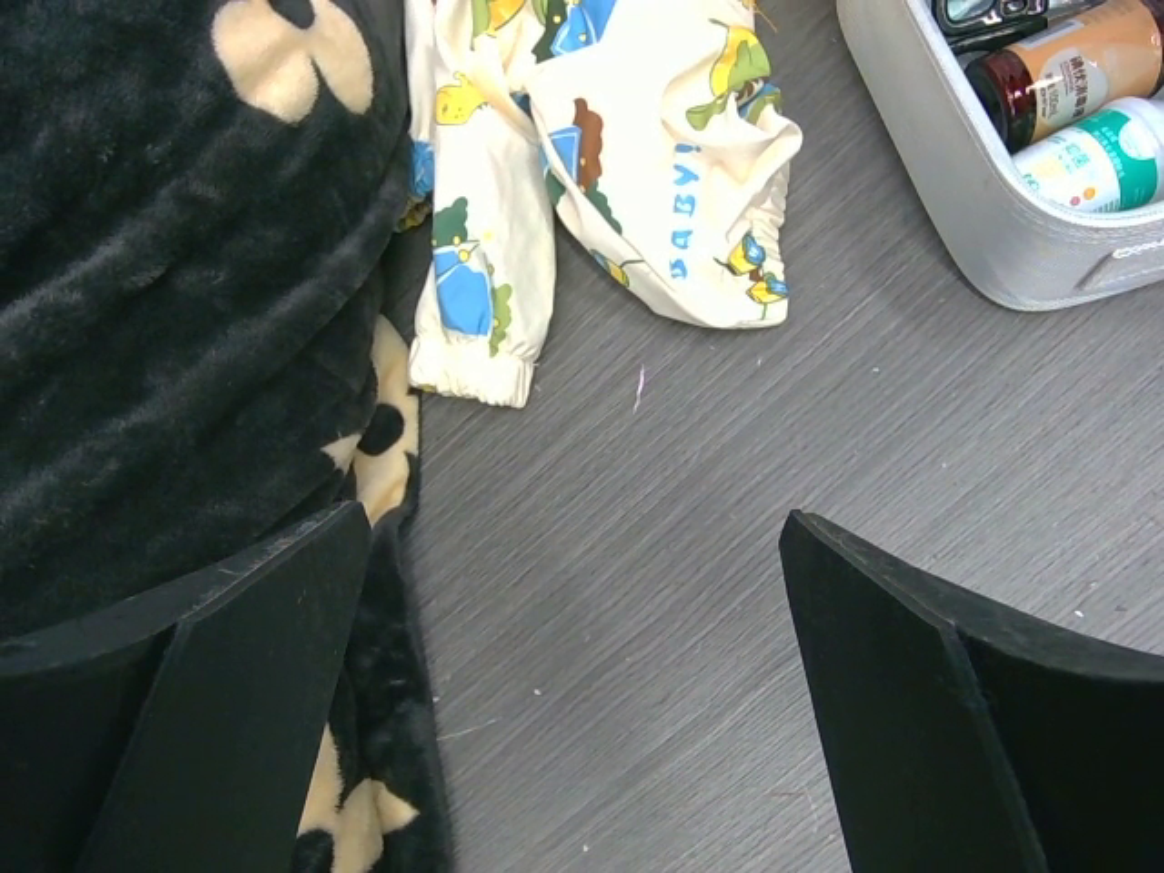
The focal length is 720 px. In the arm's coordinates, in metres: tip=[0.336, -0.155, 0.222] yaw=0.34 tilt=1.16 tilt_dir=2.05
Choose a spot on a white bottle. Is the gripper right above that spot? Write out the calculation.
White bottle: at (1101, 164)
Going straight down, the gripper lands at: (707, 582)
Offset right in the picture ≈ 0.167 m
Offset up in the picture ≈ 0.154 m
Picture right, in the arm's axes = (cos(yaw), sin(yaw)) = (cos(0.34), sin(0.34)) = (0.943, 0.333)
Picture up, in the arm's axes = (-sin(yaw), cos(yaw)) = (-0.333, 0.943)
Move = offset right × picture right + offset up × picture up = 0.167 × (0.943, 0.333) + 0.154 × (-0.333, 0.943) = (0.106, 0.201) m
Target = tip + move = (0.336, -0.155) + (0.106, 0.201) = (0.442, 0.046) m
Length of the move = √(0.106² + 0.201²) = 0.227 m
Lined up (within 0.02 m)? 0.227 ≥ 0.02, so no
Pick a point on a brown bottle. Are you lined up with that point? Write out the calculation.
Brown bottle: at (1101, 55)
Going straight down, the gripper lands at: (707, 582)
Offset right in the picture ≈ 0.175 m
Offset up in the picture ≈ 0.203 m
Picture right, in the arm's axes = (cos(yaw), sin(yaw)) = (cos(0.34), sin(0.34)) = (0.943, 0.333)
Picture up, in the arm's axes = (-sin(yaw), cos(yaw)) = (-0.333, 0.943)
Move = offset right × picture right + offset up × picture up = 0.175 × (0.943, 0.333) + 0.203 × (-0.333, 0.943) = (0.097, 0.250) m
Target = tip + move = (0.336, -0.155) + (0.097, 0.250) = (0.433, 0.095) m
Length of the move = √(0.097² + 0.250²) = 0.268 m
Lined up (within 0.02 m)? 0.268 ≥ 0.02, so no
